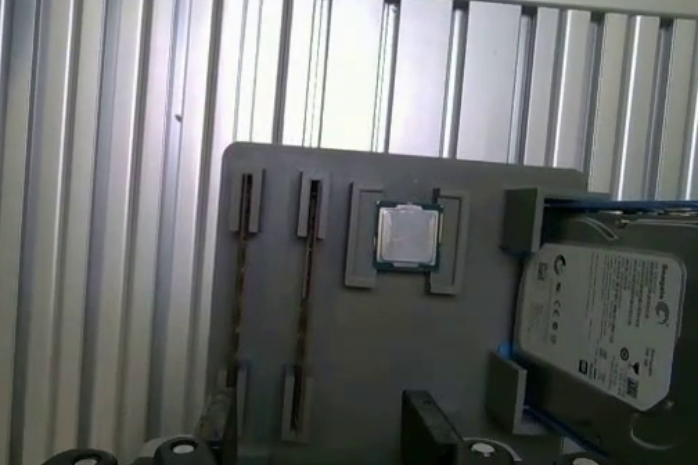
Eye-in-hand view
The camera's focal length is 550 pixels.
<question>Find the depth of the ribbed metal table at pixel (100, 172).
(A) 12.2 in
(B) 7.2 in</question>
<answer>(A) 12.2 in</answer>
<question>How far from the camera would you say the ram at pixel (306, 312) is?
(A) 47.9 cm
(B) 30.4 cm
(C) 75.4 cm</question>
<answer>(B) 30.4 cm</answer>
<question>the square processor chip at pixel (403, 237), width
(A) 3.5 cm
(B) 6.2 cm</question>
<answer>(A) 3.5 cm</answer>
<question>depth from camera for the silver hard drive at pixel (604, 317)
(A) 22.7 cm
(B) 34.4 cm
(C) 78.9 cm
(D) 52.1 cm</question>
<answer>(A) 22.7 cm</answer>
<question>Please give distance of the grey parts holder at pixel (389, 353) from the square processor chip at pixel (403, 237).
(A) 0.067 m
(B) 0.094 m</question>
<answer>(A) 0.067 m</answer>
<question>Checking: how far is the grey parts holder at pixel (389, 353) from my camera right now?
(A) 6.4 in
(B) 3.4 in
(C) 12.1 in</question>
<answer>(C) 12.1 in</answer>
